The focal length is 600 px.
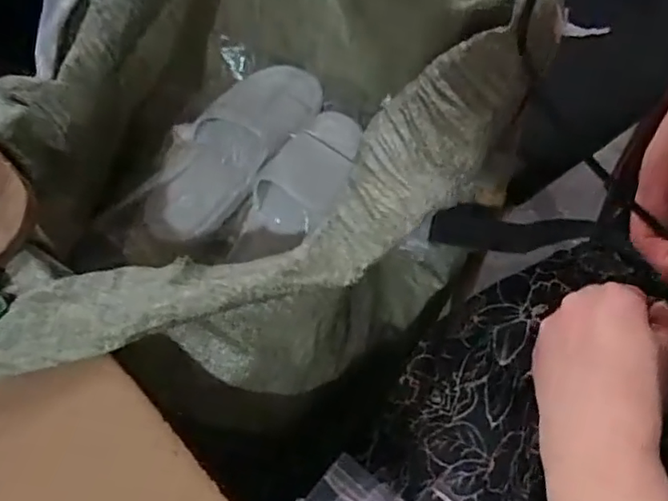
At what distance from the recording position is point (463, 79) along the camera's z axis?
429 mm

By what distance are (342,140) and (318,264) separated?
12.34 inches

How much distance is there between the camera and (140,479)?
0.379 meters

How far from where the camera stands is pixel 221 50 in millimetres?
808

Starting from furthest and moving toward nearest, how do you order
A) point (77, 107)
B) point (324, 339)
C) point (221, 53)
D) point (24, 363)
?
point (221, 53)
point (77, 107)
point (324, 339)
point (24, 363)

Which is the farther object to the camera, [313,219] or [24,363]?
[313,219]

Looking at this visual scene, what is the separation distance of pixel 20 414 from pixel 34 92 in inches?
11.38

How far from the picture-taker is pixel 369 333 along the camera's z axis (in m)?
0.694

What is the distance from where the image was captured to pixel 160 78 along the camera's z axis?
80.7 cm

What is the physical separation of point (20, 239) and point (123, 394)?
0.142 m

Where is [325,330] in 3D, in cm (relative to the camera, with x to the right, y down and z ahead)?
(-0.6, 7.0, 52.1)

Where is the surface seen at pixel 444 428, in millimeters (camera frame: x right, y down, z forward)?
(87, 139, 451)

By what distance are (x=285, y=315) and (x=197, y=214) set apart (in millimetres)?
259

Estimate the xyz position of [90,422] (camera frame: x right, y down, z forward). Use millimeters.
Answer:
(-155, 111, 398)

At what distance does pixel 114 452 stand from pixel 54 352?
0.075 m

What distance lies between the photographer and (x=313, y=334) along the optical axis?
507 millimetres

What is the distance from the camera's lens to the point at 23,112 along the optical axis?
0.536 metres

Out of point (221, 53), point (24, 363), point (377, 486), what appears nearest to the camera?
point (377, 486)

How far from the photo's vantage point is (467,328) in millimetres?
482

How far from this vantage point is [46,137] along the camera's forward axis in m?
0.553

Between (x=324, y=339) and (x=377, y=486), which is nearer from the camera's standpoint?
(x=377, y=486)

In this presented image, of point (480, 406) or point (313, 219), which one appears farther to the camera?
point (313, 219)

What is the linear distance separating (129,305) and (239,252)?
0.899 ft
